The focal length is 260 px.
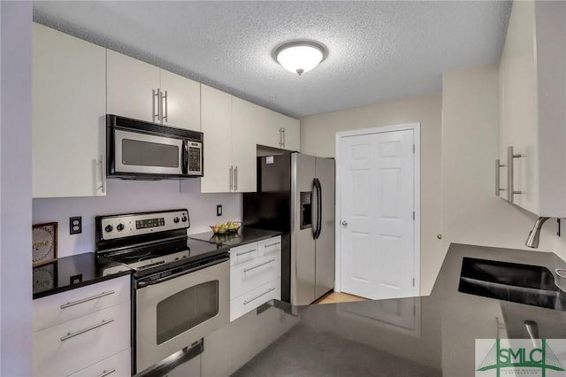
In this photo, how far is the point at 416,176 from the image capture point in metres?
2.88

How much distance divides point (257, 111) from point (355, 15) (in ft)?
5.34

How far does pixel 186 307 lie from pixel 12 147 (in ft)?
5.10

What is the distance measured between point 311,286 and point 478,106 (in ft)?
7.63

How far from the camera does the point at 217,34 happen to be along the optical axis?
64.9 inches

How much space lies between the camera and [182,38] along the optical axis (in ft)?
5.57

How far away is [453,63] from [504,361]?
2097 mm

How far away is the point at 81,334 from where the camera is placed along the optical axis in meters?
1.41

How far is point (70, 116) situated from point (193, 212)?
135 cm

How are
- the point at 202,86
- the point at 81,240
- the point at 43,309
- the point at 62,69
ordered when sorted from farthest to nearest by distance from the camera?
the point at 202,86
the point at 81,240
the point at 62,69
the point at 43,309

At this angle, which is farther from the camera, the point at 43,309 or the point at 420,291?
the point at 420,291

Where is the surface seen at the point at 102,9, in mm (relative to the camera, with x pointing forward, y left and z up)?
(1413, 969, 959)

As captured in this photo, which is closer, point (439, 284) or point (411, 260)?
point (439, 284)

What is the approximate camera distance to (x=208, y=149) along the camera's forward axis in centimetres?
240

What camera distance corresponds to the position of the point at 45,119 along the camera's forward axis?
1.47 metres

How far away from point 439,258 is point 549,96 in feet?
8.08

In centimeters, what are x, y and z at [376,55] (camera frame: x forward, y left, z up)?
(190, -67, 96)

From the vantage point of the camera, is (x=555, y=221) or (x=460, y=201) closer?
(x=555, y=221)

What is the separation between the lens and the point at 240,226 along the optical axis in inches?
122

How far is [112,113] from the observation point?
5.78 ft

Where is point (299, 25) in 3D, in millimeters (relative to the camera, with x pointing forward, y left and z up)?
(1537, -95, 951)

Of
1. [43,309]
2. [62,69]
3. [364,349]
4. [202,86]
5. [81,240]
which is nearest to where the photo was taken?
[364,349]

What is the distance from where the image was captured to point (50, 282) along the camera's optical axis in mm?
1375
